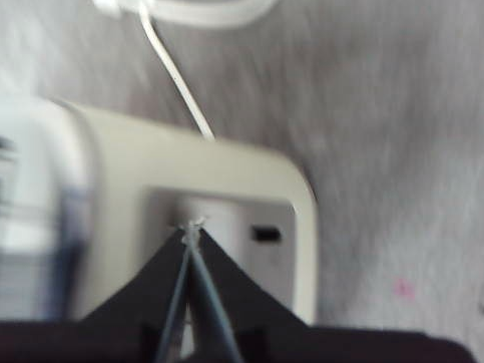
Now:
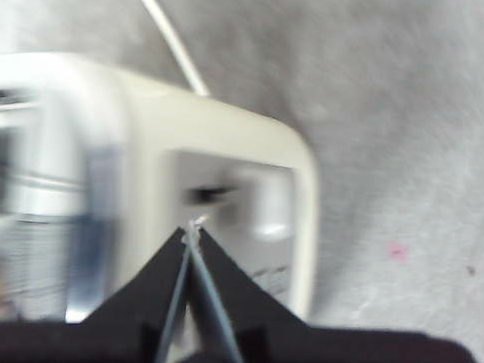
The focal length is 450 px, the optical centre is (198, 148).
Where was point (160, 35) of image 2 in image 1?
[168, 76]
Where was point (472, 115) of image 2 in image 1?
[474, 145]
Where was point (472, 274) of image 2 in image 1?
[483, 313]
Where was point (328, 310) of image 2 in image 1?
hidden
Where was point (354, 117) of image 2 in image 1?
[355, 150]
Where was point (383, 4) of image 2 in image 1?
[379, 38]
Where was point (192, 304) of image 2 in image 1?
on the gripper
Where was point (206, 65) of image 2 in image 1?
[211, 103]
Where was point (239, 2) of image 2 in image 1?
[242, 42]
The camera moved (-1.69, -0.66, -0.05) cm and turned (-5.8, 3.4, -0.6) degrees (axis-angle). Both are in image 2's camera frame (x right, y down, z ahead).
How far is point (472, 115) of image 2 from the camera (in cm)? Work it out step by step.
In image 1: (474, 145)
Lens distortion: small
Corrected for the turn = (474, 145) rotated by (5.8, -3.4, 0.6) degrees = (440, 103)
Disparity in x = 440 - 472 = -32 px
Pixels from centre = 440 - 198 = 242 px
Depth = (focal length × move right - pixels from centre × move ahead) / disparity = (450 × (-1.69) - 242 × (-0.05)) / (-32) = (-760.5 - (-12.1)) / (-32) = -748.4 / (-32) = 23.4 cm
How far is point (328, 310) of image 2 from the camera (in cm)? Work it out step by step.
In image 1: hidden, so can't triangulate
Estimated depth ≈ 27.4 cm
